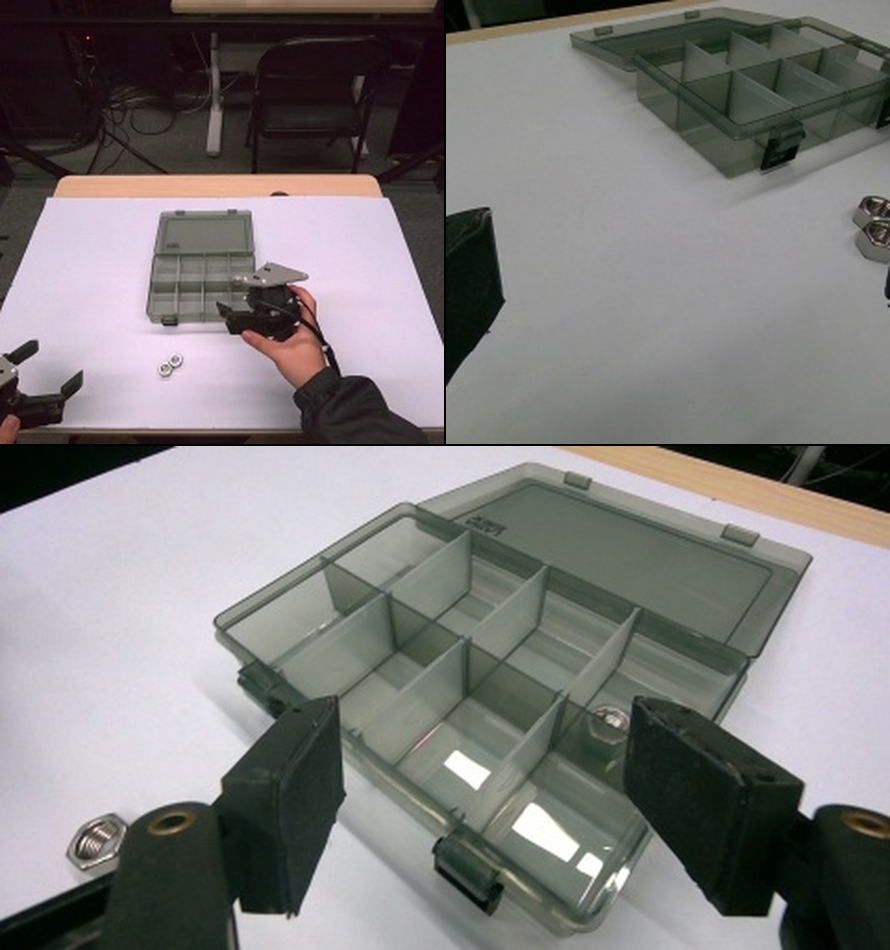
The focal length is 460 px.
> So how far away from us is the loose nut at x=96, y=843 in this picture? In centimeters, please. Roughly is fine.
Roughly 18 cm.
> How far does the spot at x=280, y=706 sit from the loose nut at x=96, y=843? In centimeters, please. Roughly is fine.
9 cm
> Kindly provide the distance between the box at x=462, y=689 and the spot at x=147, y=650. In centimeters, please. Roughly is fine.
It comes to 18 cm.
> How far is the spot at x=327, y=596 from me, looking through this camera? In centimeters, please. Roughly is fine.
25 cm.
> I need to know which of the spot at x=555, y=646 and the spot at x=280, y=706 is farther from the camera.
That would be the spot at x=555, y=646.
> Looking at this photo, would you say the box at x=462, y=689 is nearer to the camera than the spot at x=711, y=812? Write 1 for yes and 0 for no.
0
